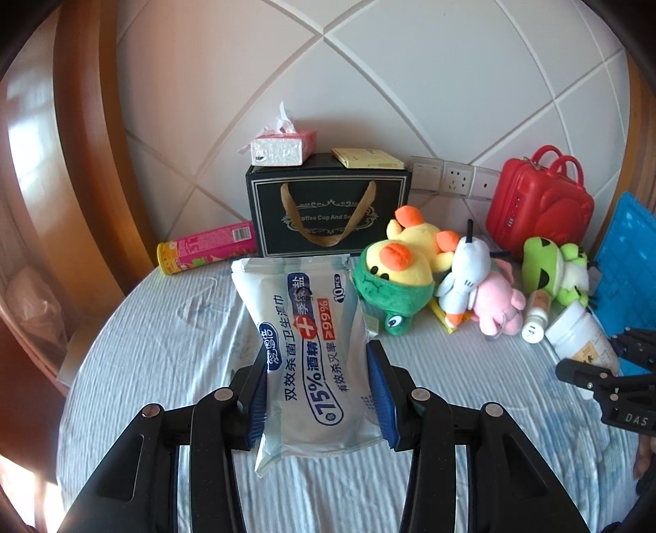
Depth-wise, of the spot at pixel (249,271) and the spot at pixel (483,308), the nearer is the spot at pixel (249,271).
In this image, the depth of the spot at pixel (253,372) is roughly 9.1 cm.
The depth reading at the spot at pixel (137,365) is 30.4 cm.
